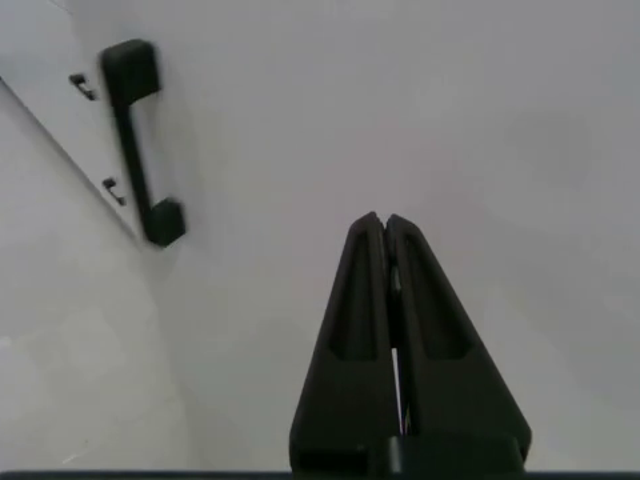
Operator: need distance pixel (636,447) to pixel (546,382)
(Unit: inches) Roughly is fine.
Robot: Approximately 2 in.
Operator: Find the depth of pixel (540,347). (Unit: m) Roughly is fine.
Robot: It's 0.26 m away.
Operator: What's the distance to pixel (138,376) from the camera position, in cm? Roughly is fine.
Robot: Roughly 80 cm.
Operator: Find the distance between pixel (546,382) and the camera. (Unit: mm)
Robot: 264 mm, roughly.
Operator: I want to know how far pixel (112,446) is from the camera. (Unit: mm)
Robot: I'd estimate 722 mm.
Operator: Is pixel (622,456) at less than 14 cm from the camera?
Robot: nope
